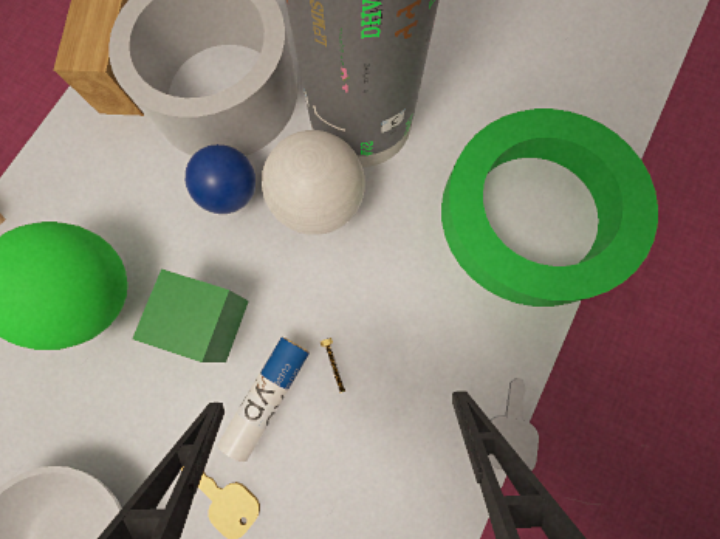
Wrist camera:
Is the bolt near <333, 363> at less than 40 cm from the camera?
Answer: yes
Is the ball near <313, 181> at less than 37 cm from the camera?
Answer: yes
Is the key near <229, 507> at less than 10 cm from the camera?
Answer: no
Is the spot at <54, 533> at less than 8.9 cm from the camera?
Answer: no
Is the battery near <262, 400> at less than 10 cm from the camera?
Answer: no
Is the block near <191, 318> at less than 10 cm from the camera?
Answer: no
